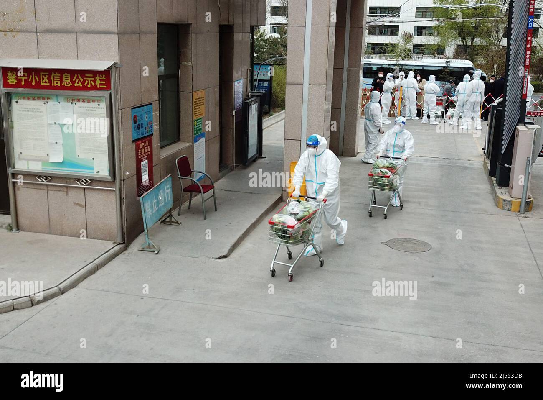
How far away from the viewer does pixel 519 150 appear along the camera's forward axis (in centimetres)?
1144

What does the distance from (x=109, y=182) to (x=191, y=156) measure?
9.10 feet

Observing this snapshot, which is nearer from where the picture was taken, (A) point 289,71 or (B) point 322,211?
(B) point 322,211

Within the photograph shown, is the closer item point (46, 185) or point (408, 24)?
point (46, 185)

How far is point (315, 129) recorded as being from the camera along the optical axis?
1116cm

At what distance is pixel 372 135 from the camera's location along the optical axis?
15.7 meters

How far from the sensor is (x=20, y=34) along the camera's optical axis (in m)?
8.60

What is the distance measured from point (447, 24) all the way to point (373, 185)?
2203 inches

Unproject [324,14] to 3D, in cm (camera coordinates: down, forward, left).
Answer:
(-349, 1073, -100)

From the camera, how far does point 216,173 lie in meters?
12.7

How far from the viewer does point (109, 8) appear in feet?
26.6

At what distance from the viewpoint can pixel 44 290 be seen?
725 centimetres

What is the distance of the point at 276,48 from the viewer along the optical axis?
3284cm

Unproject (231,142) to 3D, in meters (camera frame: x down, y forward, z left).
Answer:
(-1.39, 13.66, 0.97)

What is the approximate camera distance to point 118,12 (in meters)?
8.12

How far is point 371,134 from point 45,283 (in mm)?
10478

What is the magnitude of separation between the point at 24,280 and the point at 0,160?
3.02 meters

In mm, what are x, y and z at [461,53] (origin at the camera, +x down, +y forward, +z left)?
(-15447, 60219, -20088)

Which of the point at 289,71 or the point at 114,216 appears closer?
the point at 114,216

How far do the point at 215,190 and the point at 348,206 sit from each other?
9.35 ft

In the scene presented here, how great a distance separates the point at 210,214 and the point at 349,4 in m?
8.50
